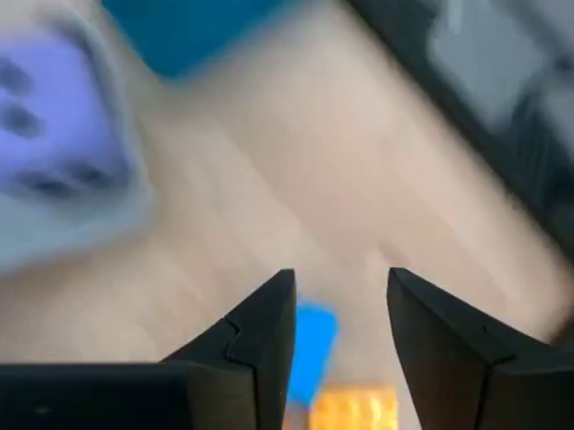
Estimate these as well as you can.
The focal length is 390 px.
dist the blue brick at pixel [310, 346] to the spot at [316, 197] (centimetres) ... 12
the spot at [316, 197] depth (centimetres) ... 32
the blue brick at pixel [310, 346] depth (from camera) (centimetres) ... 26
line length the spot at [557, 192] to the spot at [553, 222] (centimetres) ... 3
the spot at [336, 104] depth (centimetres) ... 33
the spot at [107, 244] or the spot at [26, 147] in front ... spot at [26, 147]
